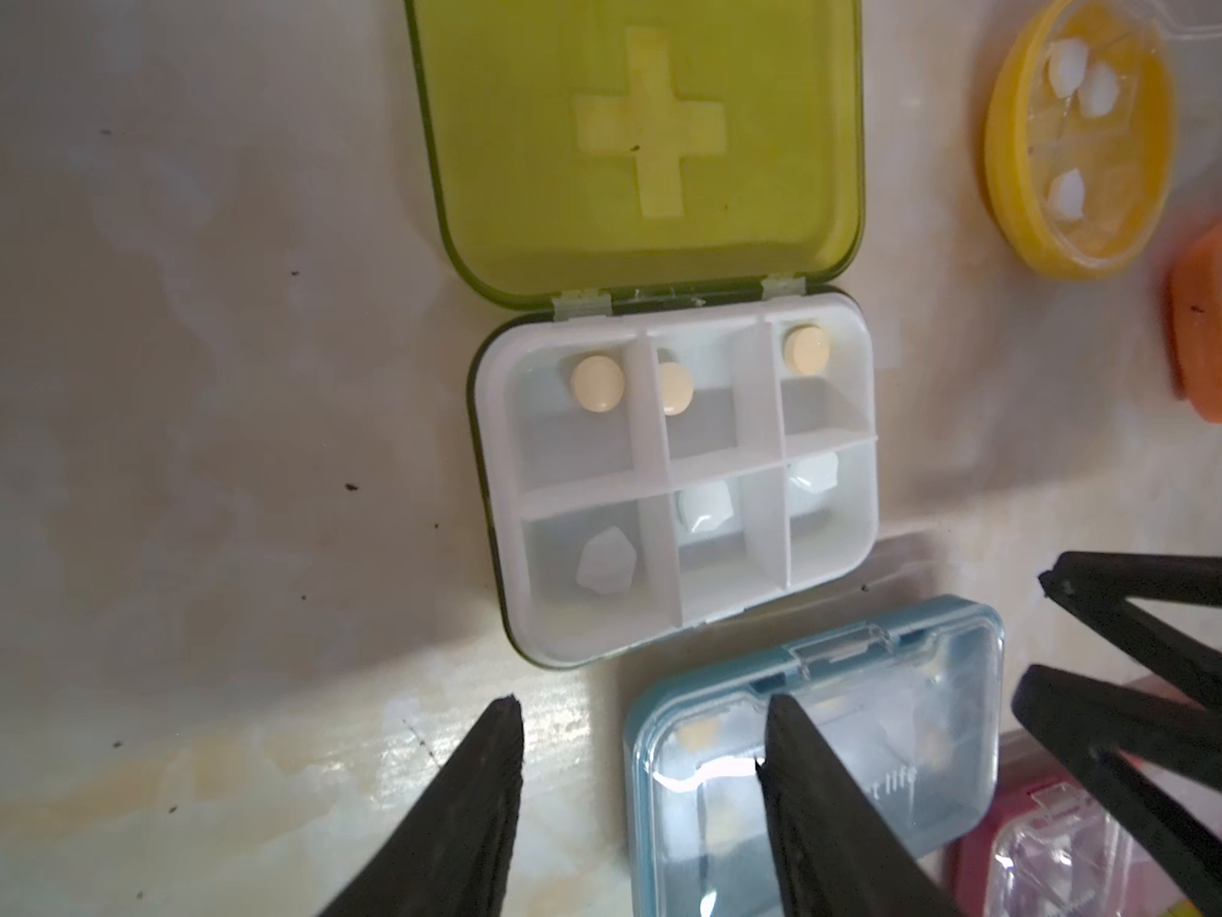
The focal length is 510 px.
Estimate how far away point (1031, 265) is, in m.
0.156
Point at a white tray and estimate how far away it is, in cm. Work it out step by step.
Location: (582, 472)
Opposite edges: (664, 311), (708, 621)
Apparent span = √((708 - 664)² + (621 - 311)²) = 313 px
True span ≈ 6.5 cm
Depth = focal length · true span / apparent span = 510 · 6.5 / 313 = 10.6 cm
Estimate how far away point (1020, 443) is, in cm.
17.2
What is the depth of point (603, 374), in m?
0.109
